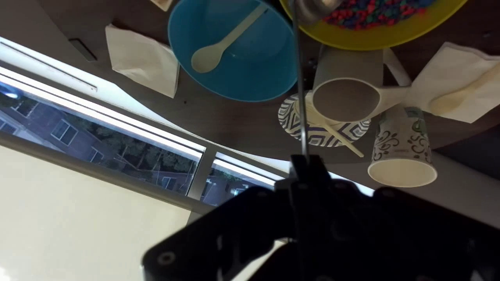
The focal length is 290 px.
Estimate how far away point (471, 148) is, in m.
1.26
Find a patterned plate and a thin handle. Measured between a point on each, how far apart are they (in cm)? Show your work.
Patterned plate: pixel (353, 130), depth ~ 49.7 cm
Thin handle: pixel (330, 130), depth ~ 51.1 cm
Difference in the image plane ~ 3.6 cm
Depth difference = 51.1 - 49.7 = 1.4 cm
Straight-line distance = sqrt(difference in the image plane**2 + depth difference**2) = sqrt(3.6**2 + 1.4**2) = 3.9 cm
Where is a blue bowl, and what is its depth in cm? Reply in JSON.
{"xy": [252, 76], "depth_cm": 43.8}
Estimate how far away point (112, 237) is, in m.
0.83
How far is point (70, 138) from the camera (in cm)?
107.5
